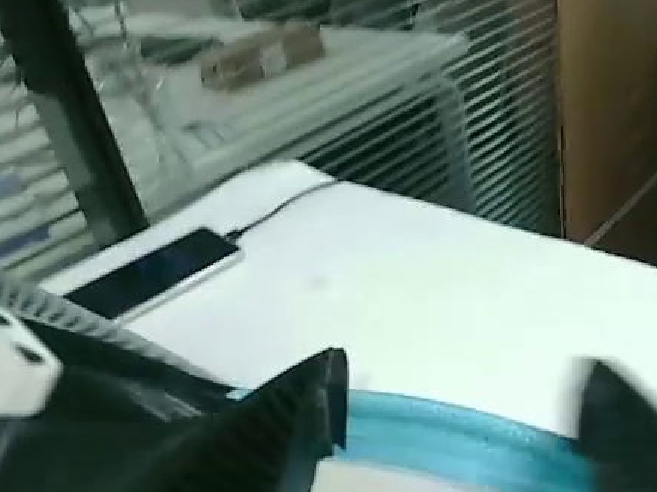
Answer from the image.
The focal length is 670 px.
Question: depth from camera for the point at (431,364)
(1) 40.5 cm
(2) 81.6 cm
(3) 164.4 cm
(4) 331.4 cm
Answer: (1)

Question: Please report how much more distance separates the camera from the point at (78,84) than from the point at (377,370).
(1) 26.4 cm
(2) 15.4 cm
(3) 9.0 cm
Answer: (1)

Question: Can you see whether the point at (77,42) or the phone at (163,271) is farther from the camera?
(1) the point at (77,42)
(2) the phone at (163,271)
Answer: (1)

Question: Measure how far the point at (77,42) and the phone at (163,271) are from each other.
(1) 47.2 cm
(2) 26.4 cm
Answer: (2)

